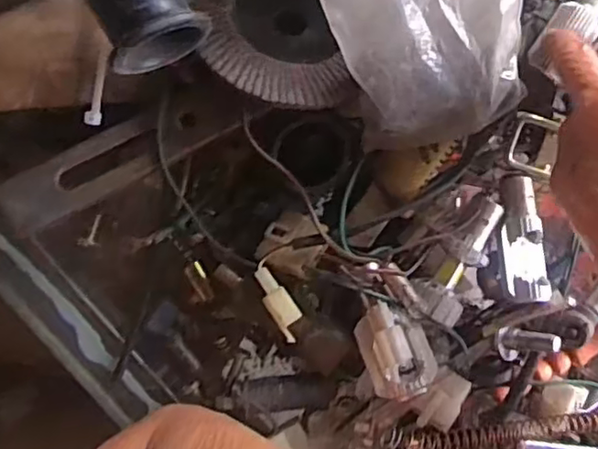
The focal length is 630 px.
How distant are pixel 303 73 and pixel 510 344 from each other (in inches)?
7.18

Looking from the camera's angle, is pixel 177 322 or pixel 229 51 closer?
pixel 229 51

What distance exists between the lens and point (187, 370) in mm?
354

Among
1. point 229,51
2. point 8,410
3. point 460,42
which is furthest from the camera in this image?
point 8,410

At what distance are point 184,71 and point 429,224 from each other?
14.8 cm

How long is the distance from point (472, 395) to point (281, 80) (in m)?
0.20

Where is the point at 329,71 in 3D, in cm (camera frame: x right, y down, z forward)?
(1.5, -7.4, 30.3)

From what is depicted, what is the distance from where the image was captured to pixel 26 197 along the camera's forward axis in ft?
1.09

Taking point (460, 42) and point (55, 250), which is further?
point (55, 250)

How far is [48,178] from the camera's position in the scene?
1.092 ft

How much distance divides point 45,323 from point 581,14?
0.34 meters

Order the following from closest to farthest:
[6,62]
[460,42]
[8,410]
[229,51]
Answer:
[460,42]
[229,51]
[6,62]
[8,410]

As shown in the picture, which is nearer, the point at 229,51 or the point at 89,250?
the point at 229,51

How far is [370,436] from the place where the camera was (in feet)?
1.13

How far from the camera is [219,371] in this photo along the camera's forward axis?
1.155 ft

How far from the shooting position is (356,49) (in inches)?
10.77

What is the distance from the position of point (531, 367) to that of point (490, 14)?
0.618 feet

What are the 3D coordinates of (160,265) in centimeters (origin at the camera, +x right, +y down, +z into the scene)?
(-7.1, 2.1, 35.6)

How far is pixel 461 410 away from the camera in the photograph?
33.7 cm

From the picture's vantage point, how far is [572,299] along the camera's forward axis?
0.34 m

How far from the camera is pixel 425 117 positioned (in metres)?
0.30

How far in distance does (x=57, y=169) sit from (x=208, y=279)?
3.53 inches

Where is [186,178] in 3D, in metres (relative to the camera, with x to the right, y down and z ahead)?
(-0.058, -0.025, 0.356)
